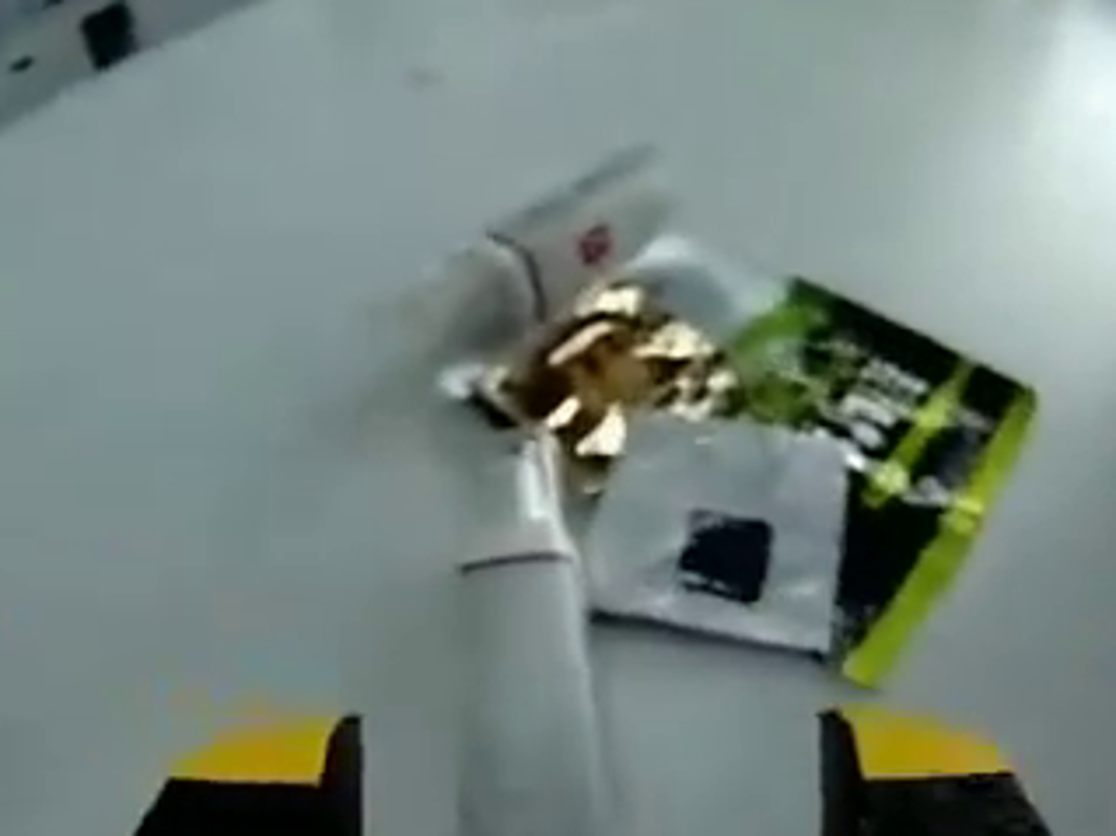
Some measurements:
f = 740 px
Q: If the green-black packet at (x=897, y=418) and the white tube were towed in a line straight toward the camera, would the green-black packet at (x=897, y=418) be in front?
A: No
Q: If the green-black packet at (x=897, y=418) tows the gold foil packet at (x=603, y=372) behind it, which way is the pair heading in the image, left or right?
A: Right
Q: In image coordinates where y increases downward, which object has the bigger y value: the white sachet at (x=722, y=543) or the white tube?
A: The white tube
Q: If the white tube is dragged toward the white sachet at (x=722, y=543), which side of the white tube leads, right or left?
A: Right
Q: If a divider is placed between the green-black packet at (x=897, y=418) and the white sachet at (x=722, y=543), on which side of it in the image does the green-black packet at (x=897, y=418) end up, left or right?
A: Right
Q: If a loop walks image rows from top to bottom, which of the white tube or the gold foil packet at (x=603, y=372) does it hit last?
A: The white tube
